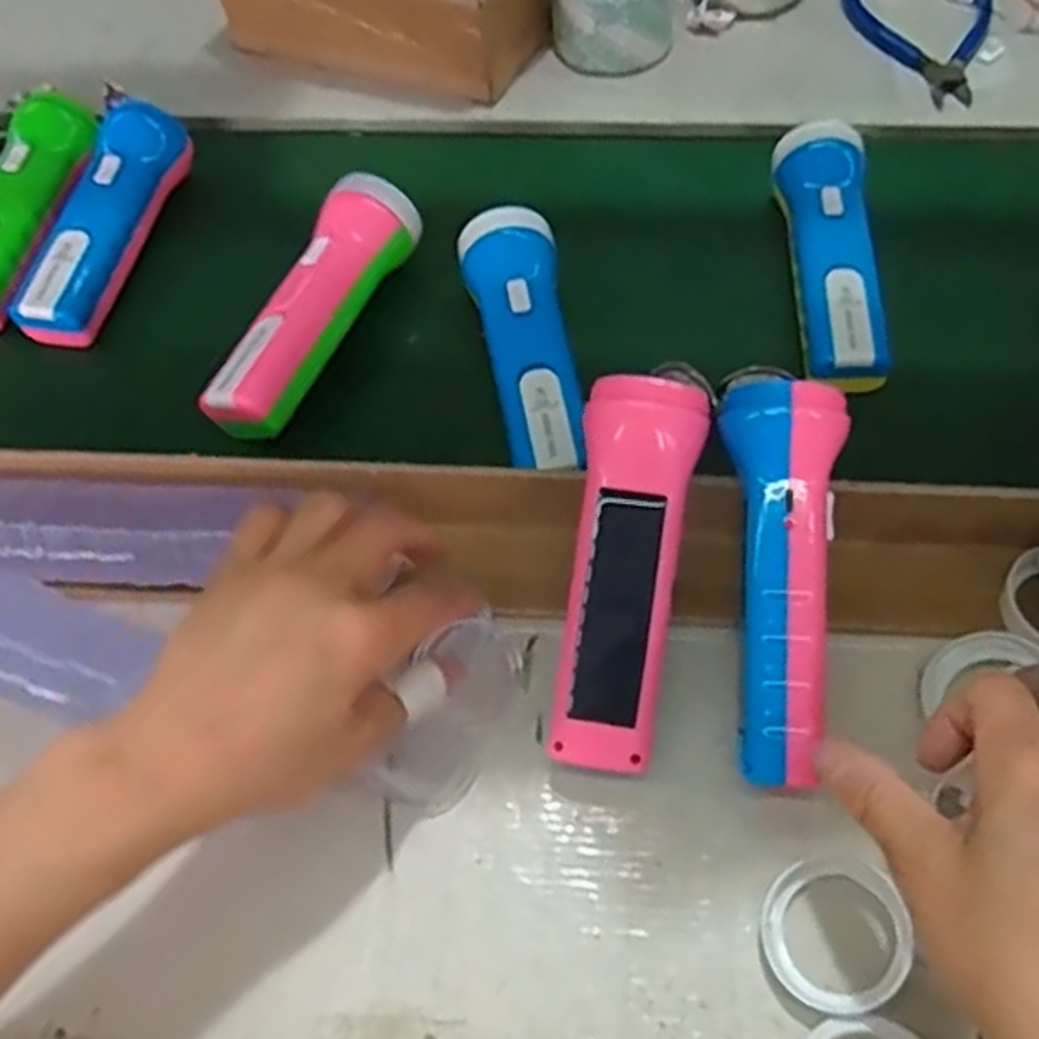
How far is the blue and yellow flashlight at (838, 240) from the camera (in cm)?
53.3
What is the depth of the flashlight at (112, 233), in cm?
56.1
